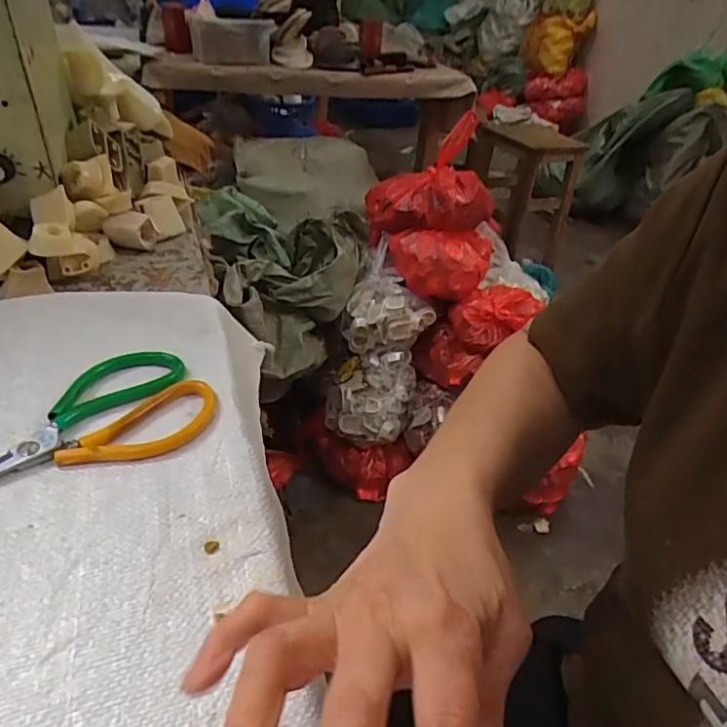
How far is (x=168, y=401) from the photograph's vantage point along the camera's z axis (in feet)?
1.356

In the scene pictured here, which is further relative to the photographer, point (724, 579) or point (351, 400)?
point (351, 400)

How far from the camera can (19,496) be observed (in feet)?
1.136

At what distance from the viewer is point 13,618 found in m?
0.289

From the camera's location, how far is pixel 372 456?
127.6 cm

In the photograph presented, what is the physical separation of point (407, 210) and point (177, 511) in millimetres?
1037

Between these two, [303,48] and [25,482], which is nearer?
[25,482]

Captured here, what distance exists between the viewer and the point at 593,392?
0.331 metres

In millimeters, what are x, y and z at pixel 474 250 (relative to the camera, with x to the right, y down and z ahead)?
(243, -248, 1254)

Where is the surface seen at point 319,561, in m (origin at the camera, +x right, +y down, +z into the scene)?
(-0.087, 0.387, 1.114)

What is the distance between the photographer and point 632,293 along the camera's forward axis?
0.283 metres

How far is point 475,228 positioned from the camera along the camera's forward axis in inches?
49.94

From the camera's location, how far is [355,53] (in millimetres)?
1646

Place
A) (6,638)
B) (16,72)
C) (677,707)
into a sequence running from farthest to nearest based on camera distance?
1. (16,72)
2. (6,638)
3. (677,707)

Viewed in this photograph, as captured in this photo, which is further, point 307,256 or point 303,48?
point 303,48

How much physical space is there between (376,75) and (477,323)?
2.574 feet

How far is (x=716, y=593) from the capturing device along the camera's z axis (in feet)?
0.730

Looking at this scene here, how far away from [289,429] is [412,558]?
1.177 metres

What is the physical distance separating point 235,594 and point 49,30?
24.21 inches

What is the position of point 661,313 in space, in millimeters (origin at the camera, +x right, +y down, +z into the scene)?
(136, -23, 260)

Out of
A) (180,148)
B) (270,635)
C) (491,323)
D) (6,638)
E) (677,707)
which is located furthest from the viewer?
(491,323)

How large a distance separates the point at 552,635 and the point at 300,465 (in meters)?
0.928

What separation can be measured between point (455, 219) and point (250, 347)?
790 mm
